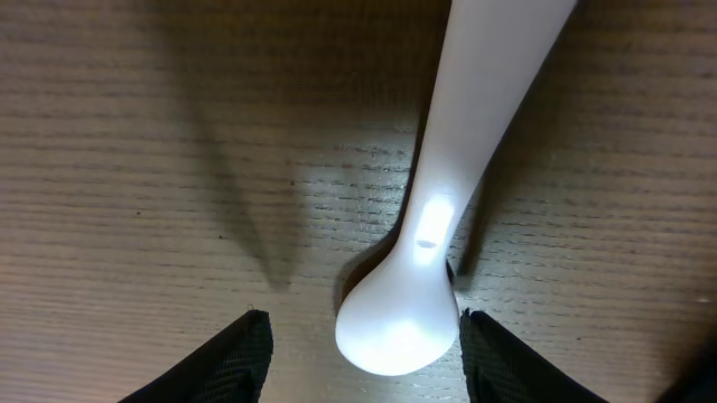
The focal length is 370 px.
Prompt: What distance lies between the white spoon and the tips of the gripper in millimeters? Digits only.
Response: 11

Prompt: Which way to the white utensil handle from the tool tip, left or right?
Response: right

Prompt: wrist view, how much up or down to line the jaws with the white utensil handle in millimeters?
Response: up 71

